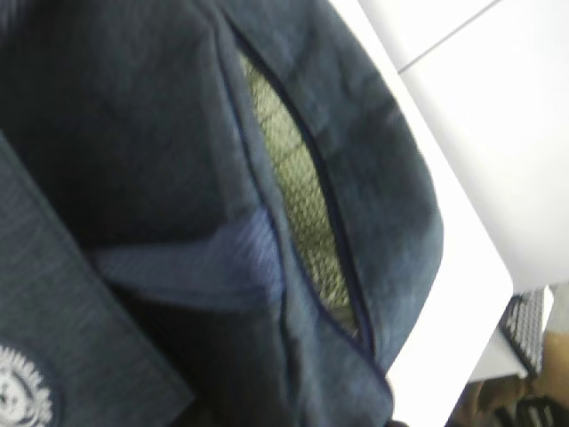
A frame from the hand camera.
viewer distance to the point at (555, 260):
18.5 inches
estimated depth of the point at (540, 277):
19.0 inches
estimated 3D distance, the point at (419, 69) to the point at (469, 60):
2.0 inches
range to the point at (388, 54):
18.5 inches
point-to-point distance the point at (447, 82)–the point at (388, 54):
2.7 inches
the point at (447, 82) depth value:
17.8 inches
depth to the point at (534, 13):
14.9 inches
